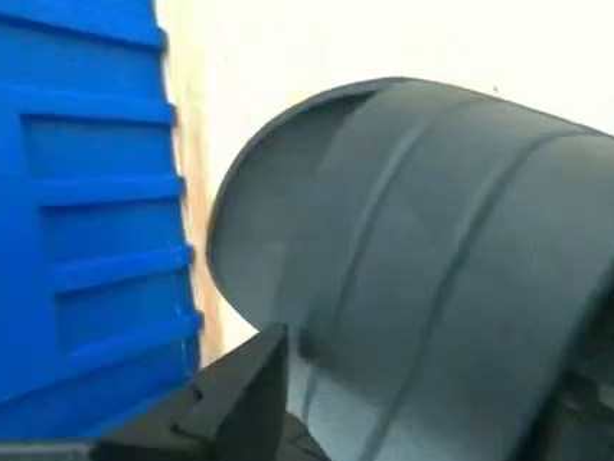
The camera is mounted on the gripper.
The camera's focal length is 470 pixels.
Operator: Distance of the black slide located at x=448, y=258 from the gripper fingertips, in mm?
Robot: 35 millimetres
